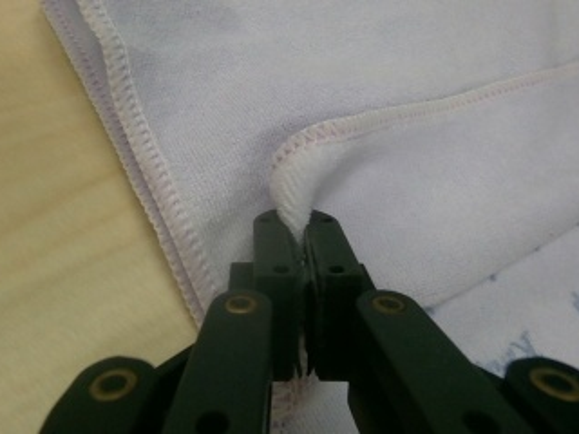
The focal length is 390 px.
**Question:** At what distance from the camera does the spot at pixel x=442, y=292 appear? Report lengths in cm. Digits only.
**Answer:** 11

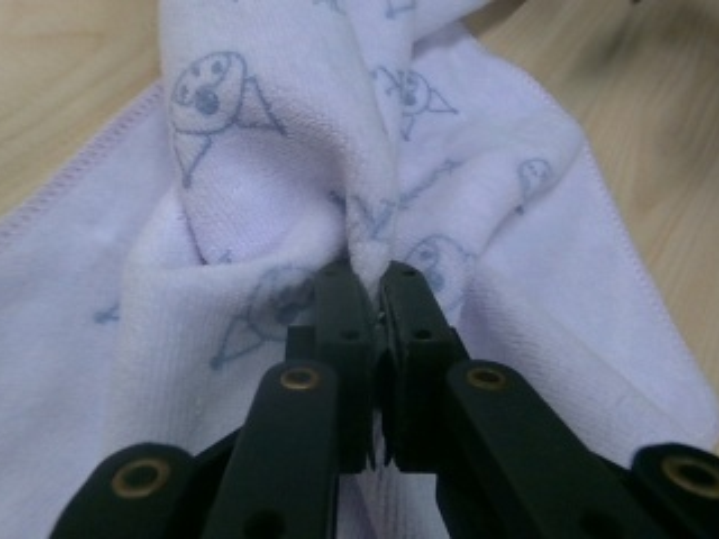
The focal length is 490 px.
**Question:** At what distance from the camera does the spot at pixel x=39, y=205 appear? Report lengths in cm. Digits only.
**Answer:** 11

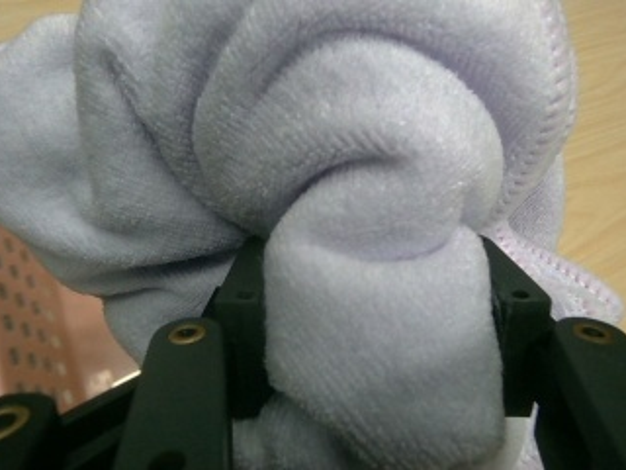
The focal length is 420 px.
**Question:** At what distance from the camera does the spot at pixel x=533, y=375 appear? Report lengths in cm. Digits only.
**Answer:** 7

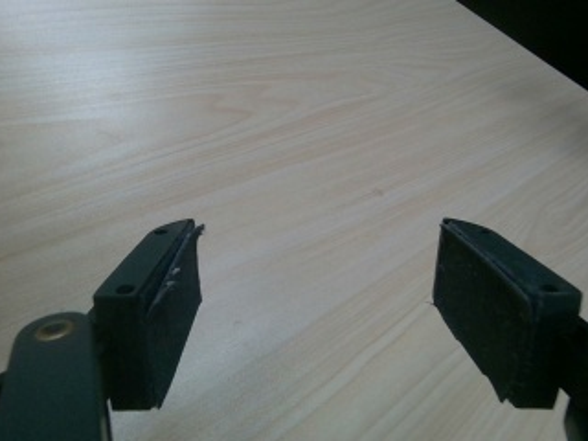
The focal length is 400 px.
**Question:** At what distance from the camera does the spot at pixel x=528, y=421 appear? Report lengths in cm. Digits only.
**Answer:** 18

